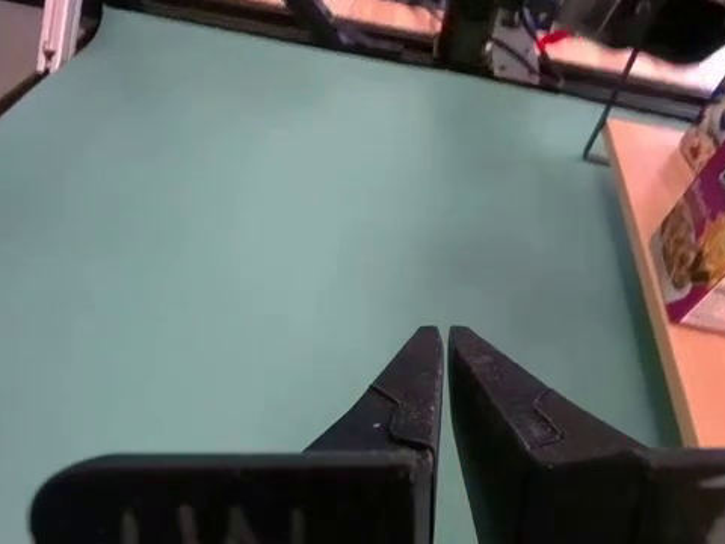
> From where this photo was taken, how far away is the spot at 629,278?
35.3 cm or so.
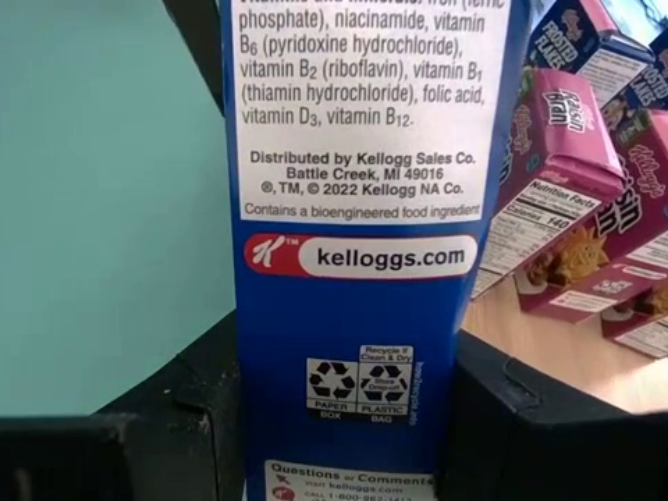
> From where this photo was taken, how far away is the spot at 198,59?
8.4 cm or so.
